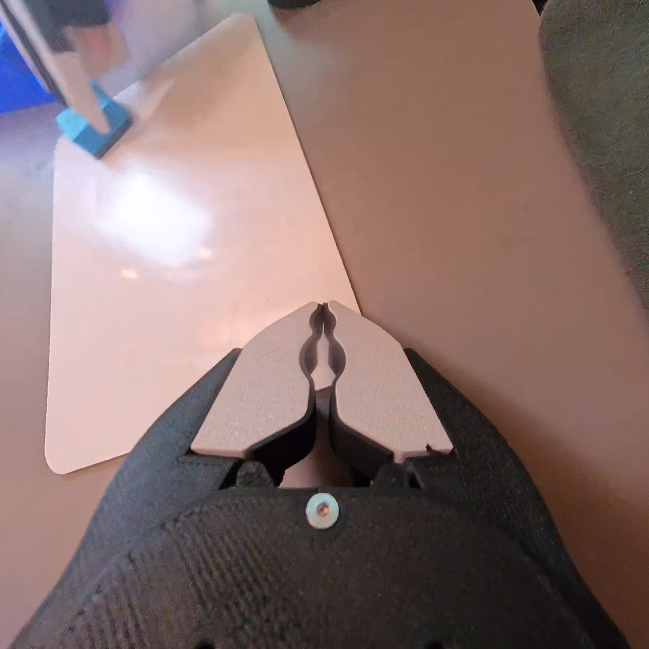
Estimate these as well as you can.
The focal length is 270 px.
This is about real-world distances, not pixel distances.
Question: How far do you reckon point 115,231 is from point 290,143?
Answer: ~0.156 meters

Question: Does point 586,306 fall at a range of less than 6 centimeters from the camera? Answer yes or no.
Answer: No

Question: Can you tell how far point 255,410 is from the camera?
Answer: About 0.073 meters.

